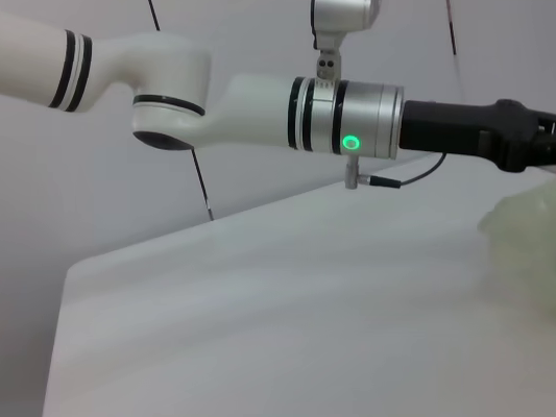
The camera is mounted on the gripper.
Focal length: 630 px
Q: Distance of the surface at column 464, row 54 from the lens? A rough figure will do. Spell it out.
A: eighty-six centimetres
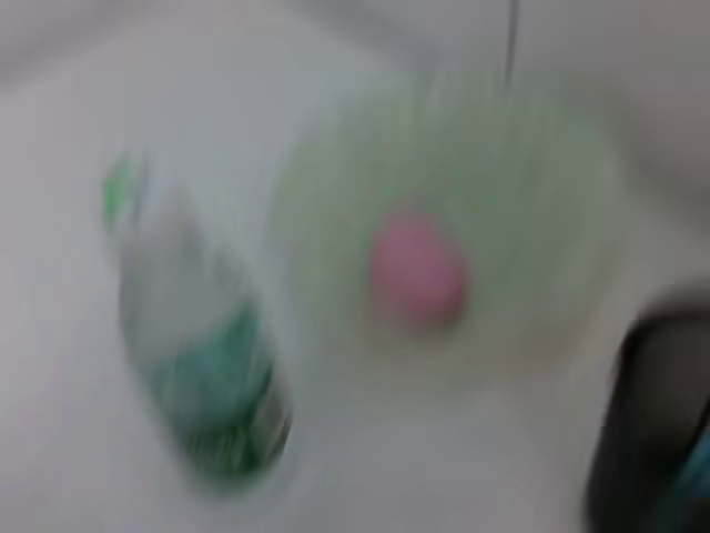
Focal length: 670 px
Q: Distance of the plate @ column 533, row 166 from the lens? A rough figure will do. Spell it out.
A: forty-four centimetres
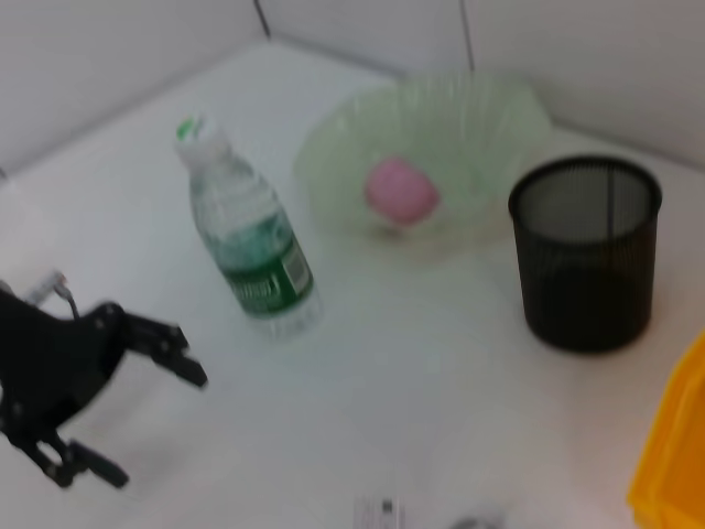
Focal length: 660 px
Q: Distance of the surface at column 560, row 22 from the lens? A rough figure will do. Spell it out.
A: fifty-four centimetres
